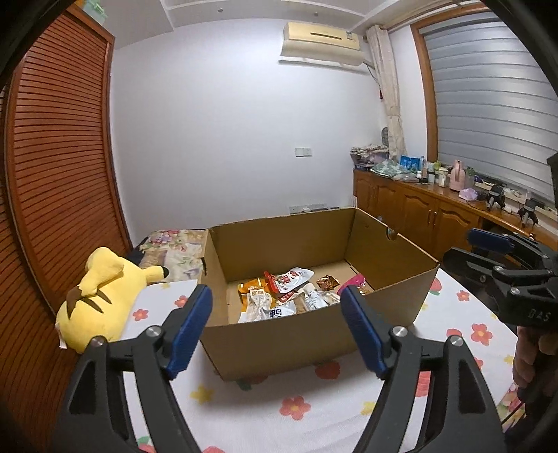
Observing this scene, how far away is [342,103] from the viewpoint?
6.214 feet

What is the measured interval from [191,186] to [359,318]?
2086 millimetres

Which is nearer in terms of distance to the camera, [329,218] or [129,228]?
[329,218]

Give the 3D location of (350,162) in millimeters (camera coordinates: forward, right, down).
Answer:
(2171, 804, -747)

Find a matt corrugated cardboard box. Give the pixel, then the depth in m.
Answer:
(314,335), 0.203 m

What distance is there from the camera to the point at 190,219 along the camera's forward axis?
6.719ft

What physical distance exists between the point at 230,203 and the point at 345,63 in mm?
1961

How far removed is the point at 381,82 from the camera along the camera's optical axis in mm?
1578

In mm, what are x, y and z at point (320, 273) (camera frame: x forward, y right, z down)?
(431, 89, 88)

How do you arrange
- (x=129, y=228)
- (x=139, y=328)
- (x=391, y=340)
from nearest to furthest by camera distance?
(x=391, y=340) → (x=139, y=328) → (x=129, y=228)

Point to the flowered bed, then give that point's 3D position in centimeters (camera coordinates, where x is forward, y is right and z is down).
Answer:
(279, 411), at (18.2, 0.3, 20.9)

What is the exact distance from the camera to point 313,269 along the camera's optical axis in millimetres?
443

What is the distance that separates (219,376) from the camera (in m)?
0.228

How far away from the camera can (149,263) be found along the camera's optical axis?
940 mm

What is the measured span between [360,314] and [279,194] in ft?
6.921

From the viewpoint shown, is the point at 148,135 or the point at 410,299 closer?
the point at 410,299

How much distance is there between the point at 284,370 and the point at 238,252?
23.3cm

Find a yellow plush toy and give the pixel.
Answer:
(98, 296)

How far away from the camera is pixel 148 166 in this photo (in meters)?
1.744

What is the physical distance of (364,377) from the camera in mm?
212
